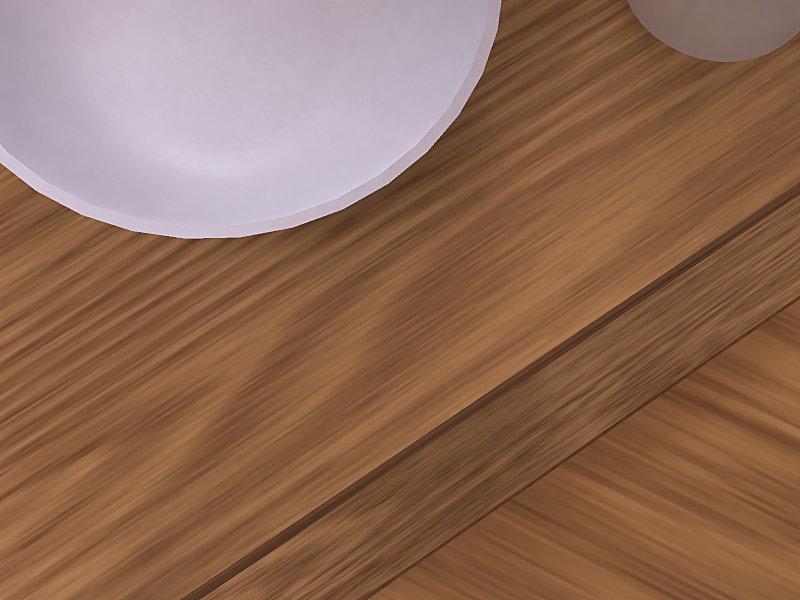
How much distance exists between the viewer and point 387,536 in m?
0.615

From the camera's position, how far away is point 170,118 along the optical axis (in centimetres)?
36.3

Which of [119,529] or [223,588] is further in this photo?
[223,588]

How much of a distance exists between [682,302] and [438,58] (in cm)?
33.3

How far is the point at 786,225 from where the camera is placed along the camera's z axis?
66.7 cm

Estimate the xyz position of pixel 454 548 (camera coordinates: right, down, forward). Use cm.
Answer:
(2.5, 11.3, 63.2)

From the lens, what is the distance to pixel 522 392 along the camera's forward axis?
63.7 centimetres

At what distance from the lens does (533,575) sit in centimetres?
62.9

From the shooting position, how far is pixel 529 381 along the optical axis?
2.097 ft

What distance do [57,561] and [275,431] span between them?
60 mm

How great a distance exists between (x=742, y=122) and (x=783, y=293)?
0.301 m

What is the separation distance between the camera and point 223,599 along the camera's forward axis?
60.5cm

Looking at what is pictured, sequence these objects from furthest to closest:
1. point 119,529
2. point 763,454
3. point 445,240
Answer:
point 763,454 → point 445,240 → point 119,529

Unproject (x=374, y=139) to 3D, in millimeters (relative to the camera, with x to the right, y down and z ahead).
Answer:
(-6, -40, 350)

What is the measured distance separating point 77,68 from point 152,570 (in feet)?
0.433

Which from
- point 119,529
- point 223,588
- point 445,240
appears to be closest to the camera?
point 119,529

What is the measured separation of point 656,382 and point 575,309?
29.8cm

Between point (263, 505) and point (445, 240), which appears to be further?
point (445, 240)

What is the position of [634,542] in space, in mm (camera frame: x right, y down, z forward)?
(107, 111, 635)

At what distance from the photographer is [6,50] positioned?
0.349 metres

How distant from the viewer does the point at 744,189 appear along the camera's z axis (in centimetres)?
36.6

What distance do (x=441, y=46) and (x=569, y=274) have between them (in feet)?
0.219
